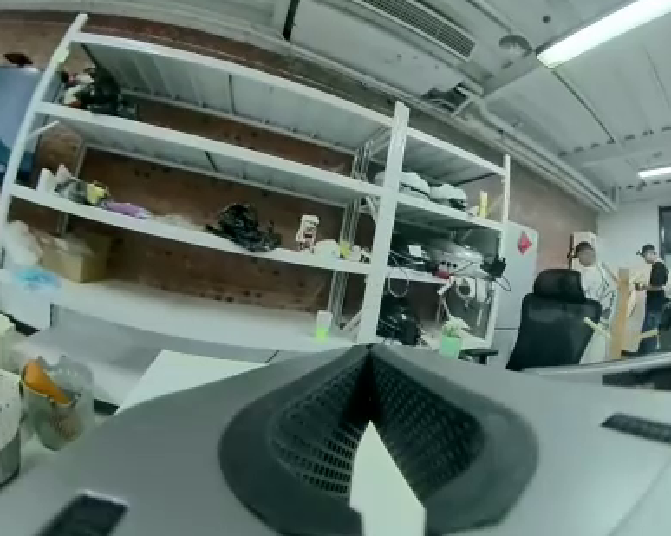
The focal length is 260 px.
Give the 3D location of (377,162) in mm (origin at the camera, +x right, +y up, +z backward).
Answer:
(322, 828, -1917)

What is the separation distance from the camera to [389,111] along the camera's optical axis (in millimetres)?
1943

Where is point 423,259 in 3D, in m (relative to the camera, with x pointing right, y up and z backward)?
(0.515, 0.042, -1.480)

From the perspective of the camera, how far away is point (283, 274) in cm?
183.7

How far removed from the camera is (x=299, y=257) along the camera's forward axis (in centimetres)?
122.8

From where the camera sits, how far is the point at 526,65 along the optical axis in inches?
52.47

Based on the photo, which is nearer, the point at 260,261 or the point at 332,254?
the point at 332,254

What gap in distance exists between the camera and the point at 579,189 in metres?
2.728

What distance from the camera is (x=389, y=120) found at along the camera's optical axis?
50.34 inches

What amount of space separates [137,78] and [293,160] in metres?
1.179

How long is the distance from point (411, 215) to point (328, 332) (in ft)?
3.247

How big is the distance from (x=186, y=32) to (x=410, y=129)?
1.886m

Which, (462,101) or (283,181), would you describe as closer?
(283,181)

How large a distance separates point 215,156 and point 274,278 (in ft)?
2.894

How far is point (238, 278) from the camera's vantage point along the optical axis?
175.1 centimetres

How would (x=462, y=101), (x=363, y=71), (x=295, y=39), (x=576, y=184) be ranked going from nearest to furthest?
(x=295, y=39) → (x=363, y=71) → (x=462, y=101) → (x=576, y=184)

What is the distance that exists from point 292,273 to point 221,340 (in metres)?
0.801

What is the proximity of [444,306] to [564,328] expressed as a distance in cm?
102.0

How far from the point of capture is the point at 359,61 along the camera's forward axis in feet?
5.268

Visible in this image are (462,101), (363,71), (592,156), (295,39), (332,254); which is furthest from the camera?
(592,156)

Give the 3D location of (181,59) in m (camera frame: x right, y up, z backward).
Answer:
(-0.784, 0.959, -0.932)

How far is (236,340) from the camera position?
1163 mm

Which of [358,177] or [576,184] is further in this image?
[576,184]
